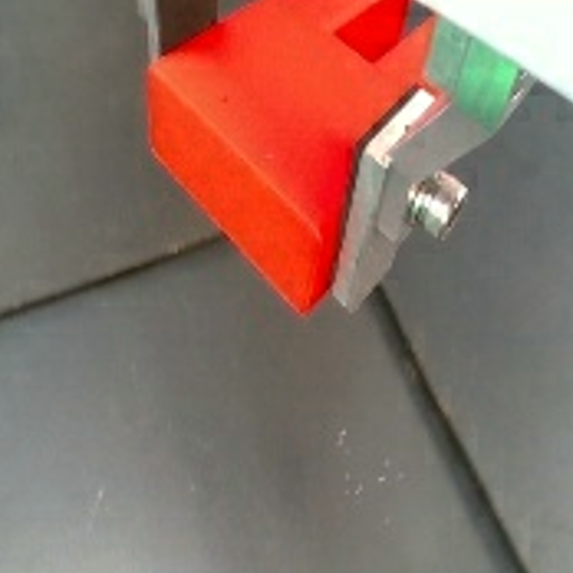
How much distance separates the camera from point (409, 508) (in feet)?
0.856

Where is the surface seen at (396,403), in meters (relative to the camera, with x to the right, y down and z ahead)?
(0.058, 0.047, 0.285)

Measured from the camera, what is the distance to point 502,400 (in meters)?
0.262

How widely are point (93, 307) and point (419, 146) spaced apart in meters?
0.225

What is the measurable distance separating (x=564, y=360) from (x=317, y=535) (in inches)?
5.09

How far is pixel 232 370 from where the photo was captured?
27.9 cm

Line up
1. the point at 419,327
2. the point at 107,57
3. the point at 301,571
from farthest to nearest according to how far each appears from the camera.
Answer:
the point at 419,327 → the point at 107,57 → the point at 301,571

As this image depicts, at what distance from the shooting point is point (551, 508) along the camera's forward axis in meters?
0.244

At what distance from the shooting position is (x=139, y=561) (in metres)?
0.230

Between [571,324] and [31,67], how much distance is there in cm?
27.8

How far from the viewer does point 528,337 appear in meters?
0.260

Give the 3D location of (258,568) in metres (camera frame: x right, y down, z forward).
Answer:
(-0.013, 0.097, 0.237)

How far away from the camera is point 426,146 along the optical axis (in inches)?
4.08

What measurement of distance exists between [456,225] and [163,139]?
18.7cm

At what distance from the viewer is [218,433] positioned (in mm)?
262

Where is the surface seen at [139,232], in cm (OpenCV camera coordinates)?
(-8.3, -2.3, 28.7)

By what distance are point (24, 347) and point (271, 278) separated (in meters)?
0.191

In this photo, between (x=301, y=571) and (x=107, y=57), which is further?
(x=107, y=57)

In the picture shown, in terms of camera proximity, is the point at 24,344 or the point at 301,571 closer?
the point at 301,571

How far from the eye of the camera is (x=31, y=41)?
24.8 cm

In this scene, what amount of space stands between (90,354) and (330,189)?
0.620 ft

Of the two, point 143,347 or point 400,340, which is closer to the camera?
point 143,347

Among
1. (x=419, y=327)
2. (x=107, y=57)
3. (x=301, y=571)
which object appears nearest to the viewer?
(x=301, y=571)
